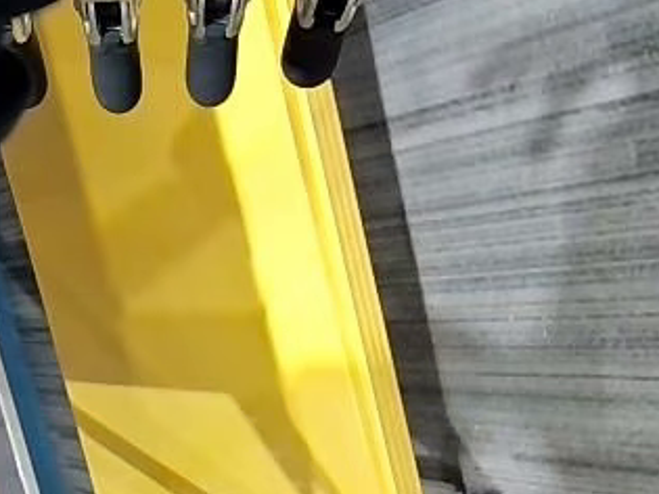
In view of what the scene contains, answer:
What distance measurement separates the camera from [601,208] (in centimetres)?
56.4

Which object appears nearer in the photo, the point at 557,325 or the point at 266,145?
the point at 266,145

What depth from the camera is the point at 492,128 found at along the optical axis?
0.57 meters

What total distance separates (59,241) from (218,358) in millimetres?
259

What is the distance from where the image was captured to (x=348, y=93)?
0.60 meters

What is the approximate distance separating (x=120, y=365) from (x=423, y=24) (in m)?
0.43

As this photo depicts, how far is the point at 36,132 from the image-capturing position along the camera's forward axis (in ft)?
2.08

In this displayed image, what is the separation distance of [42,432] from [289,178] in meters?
0.95

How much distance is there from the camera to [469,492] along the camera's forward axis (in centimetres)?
66.8

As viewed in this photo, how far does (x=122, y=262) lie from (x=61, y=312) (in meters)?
0.19

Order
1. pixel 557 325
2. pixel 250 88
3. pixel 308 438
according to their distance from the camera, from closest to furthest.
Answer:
pixel 250 88 → pixel 308 438 → pixel 557 325

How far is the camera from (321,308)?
454 mm

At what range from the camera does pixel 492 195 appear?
0.58 m

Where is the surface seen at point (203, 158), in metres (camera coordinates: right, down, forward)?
(-0.091, -0.066, 0.478)

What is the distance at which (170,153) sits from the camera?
1.644 ft

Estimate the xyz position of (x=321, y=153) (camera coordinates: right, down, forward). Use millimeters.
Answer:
(-6, -59, 427)

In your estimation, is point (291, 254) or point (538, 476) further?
point (538, 476)

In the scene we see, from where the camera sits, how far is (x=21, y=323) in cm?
109.9

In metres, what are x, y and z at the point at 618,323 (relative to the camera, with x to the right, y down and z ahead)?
(0.215, 0.057, 0.581)

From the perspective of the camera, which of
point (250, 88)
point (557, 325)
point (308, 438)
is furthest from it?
point (557, 325)

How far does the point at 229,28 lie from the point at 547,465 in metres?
0.56

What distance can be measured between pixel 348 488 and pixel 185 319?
18.1cm

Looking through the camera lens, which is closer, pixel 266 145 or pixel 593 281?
pixel 266 145
